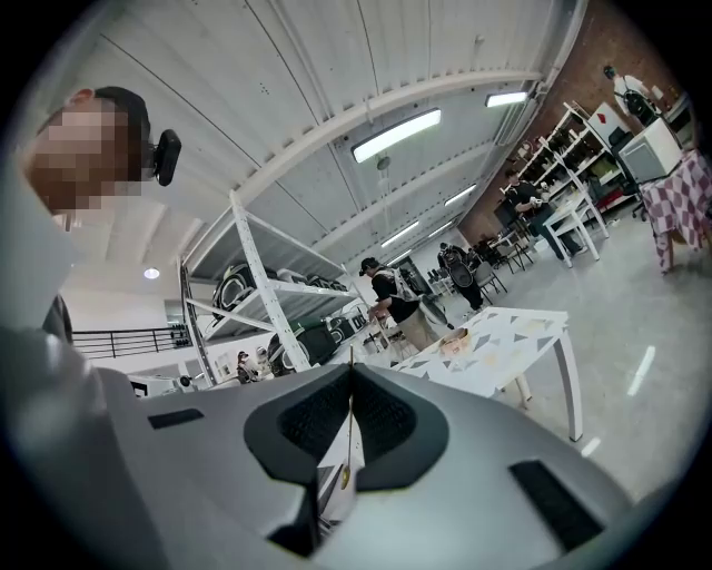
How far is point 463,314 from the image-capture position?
10.510 feet

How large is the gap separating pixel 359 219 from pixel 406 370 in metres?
2.906

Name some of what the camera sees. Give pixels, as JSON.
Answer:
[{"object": "spoon", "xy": [345, 478]}]

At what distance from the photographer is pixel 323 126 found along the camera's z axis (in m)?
1.303

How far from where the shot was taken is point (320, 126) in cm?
130.8

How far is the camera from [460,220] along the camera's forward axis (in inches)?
214.17

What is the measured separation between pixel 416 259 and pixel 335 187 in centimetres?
435.3

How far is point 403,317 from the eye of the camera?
186.7 cm

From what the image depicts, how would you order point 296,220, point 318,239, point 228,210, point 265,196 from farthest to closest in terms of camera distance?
point 318,239 → point 296,220 → point 265,196 → point 228,210

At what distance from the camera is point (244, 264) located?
0.743m

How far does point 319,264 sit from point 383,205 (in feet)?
6.878

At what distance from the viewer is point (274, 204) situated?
1.954 meters

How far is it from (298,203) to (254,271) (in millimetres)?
1951

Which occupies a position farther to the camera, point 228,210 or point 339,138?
point 339,138

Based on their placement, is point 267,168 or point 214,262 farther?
point 267,168

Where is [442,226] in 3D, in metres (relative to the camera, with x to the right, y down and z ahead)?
(2.917, -1.791, 5.243)

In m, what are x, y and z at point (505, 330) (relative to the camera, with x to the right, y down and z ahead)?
(0.648, 0.224, 0.572)

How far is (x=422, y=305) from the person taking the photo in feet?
6.019
